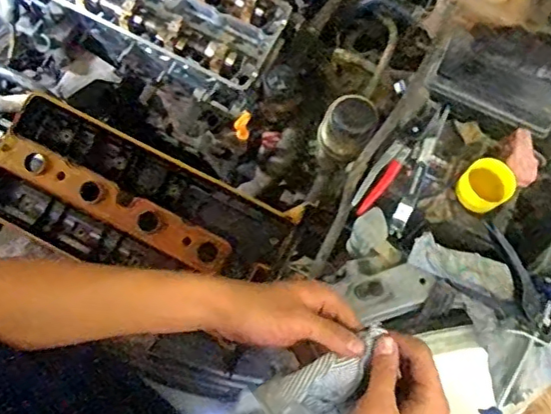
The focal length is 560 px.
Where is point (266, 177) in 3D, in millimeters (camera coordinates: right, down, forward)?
(-19, -58, 1095)

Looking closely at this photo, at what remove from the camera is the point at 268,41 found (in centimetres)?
101.1

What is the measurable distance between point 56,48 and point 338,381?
931 mm

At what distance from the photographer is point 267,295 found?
0.489 meters

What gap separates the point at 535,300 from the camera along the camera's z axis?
797mm

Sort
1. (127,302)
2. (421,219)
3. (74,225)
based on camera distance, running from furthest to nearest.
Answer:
(421,219) > (74,225) > (127,302)

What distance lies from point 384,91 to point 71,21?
616 mm

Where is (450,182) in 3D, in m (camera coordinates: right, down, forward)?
(0.275, -0.038, 0.895)

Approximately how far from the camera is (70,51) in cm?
113.9

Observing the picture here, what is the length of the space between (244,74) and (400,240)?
0.394m

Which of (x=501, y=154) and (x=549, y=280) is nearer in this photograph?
(x=549, y=280)

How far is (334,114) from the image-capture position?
90.5cm

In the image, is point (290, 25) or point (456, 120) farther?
point (290, 25)

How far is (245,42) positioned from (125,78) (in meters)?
0.317

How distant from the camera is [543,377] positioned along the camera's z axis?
0.790 meters

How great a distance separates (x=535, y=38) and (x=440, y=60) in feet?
0.501

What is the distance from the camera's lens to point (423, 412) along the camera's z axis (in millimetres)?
482

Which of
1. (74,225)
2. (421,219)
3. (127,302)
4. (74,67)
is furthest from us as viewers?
(74,67)

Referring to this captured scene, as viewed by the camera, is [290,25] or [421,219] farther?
[290,25]

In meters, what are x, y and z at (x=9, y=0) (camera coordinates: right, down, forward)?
(-0.486, -0.377, 0.991)

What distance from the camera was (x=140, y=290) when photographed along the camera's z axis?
0.479 m

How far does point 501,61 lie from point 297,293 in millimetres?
635

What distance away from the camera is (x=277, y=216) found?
78.3 centimetres
